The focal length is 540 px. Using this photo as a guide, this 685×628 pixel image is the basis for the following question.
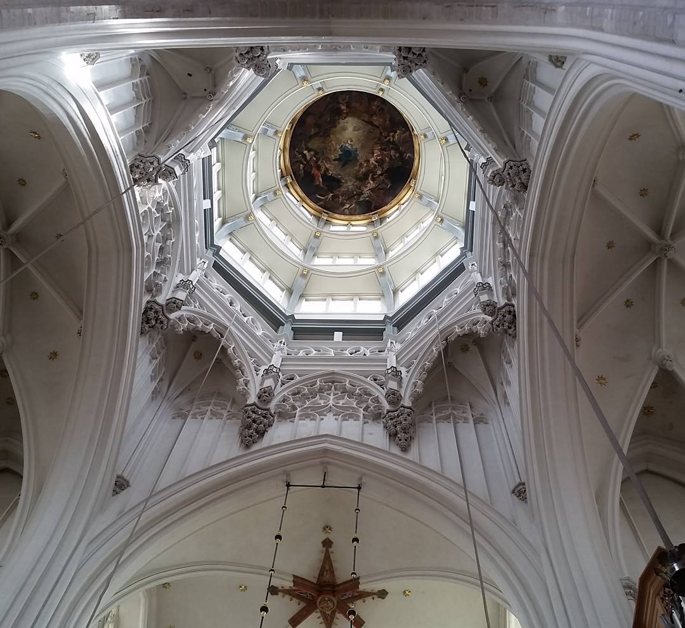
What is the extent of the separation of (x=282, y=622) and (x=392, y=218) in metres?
13.2

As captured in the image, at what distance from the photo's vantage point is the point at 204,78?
10.7m

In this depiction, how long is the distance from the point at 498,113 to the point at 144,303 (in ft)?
25.0

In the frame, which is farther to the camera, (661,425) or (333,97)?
(333,97)

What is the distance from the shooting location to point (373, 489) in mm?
9633

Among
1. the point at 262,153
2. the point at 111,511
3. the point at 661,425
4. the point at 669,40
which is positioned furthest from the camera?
the point at 262,153

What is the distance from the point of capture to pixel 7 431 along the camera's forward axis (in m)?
11.4

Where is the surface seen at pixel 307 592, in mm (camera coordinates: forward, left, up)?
(10211, 655, -5287)

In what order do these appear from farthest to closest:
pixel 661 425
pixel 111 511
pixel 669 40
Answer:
pixel 661 425 > pixel 111 511 > pixel 669 40

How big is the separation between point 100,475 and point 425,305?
859 cm

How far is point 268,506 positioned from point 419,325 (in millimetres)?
5493

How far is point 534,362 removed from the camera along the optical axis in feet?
30.2

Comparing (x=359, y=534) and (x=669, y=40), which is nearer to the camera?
(x=669, y=40)

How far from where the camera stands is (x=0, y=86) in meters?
6.14

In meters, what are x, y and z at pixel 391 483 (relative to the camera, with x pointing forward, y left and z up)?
(9.42, -0.85, -2.97)

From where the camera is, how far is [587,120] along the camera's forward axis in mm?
7211

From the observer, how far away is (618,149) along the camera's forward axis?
834 centimetres

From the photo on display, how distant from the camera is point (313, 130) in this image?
1909cm

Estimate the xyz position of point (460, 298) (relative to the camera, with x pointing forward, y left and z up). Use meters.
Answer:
(12.31, -2.69, 0.35)

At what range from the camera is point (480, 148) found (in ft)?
31.0

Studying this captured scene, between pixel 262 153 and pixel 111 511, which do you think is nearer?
pixel 111 511

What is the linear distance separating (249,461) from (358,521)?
231 cm

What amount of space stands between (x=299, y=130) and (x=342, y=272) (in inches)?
209
